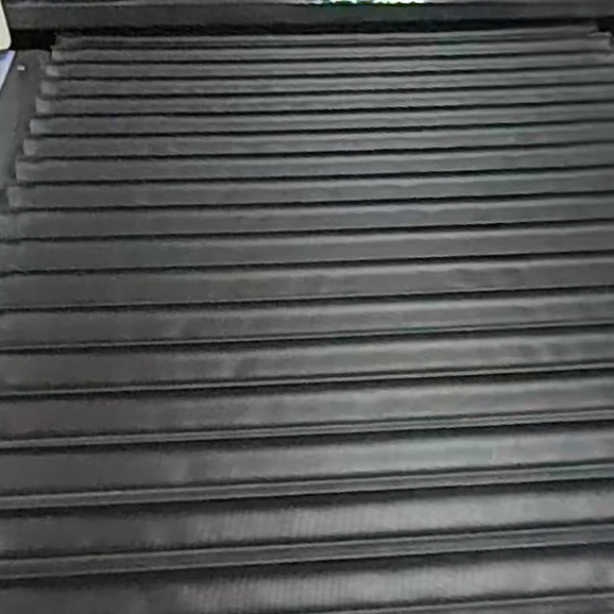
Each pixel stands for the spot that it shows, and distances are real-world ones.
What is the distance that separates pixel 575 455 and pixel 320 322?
0.21m

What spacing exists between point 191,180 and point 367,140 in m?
0.20

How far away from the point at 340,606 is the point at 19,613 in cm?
18.5

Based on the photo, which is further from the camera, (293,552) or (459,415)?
(459,415)

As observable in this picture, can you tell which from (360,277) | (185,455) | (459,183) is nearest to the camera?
(185,455)

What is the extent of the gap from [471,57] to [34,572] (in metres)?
0.73

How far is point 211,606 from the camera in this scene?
42.3 centimetres

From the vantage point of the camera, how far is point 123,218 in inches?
26.06

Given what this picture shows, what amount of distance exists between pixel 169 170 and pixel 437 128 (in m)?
0.29

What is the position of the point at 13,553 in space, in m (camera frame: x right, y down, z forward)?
(-0.179, 0.150, 0.438)

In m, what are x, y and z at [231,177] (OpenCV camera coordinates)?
(-0.075, -0.128, 0.714)

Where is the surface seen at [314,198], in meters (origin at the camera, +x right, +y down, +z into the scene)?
(0.007, -0.106, 0.708)

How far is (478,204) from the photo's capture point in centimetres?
71.1

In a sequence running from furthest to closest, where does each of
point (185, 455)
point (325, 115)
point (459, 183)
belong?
point (325, 115) > point (459, 183) > point (185, 455)

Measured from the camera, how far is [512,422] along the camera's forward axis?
52.7 centimetres

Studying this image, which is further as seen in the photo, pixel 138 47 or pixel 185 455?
pixel 138 47

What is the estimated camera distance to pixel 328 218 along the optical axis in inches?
26.91

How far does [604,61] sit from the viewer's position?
89.8 cm

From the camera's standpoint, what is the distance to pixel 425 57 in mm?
873

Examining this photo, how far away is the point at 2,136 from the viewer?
2.398ft

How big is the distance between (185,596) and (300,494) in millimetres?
98

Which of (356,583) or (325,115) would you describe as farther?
(325,115)

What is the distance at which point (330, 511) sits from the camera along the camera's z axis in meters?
0.48
